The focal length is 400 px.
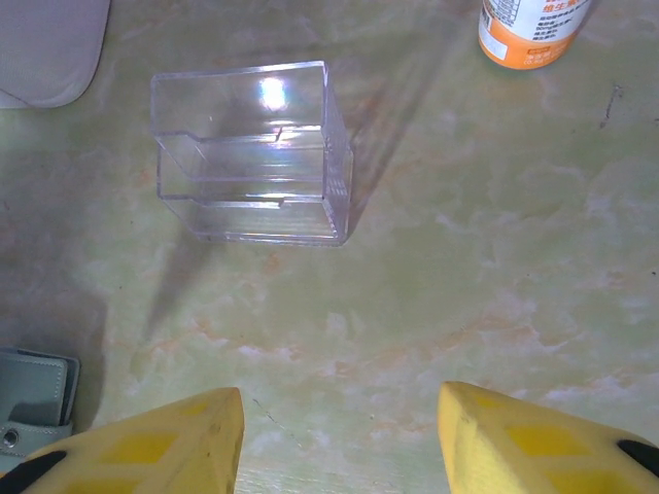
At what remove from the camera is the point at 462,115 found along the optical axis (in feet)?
0.78

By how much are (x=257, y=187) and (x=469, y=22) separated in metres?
0.17

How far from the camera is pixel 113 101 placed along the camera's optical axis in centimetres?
31.0

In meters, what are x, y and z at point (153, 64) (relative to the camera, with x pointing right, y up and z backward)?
(-0.137, 0.140, -0.304)

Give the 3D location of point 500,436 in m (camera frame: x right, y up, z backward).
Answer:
(0.028, -0.031, -0.066)

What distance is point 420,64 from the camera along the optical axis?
0.25 metres

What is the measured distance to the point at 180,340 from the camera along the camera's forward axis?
266mm

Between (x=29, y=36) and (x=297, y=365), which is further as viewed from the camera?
(x=29, y=36)

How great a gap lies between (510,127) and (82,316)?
31.5cm

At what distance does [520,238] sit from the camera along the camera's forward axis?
0.726 feet

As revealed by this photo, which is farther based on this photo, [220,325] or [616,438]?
[220,325]

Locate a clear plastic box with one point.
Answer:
(253, 154)

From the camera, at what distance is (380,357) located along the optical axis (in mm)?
232

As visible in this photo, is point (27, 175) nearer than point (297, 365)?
No

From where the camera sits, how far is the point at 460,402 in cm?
7.8

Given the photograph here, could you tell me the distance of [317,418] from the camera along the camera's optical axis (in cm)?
23.6

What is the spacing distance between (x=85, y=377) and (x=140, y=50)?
24.8 centimetres

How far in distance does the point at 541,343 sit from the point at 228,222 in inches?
7.92
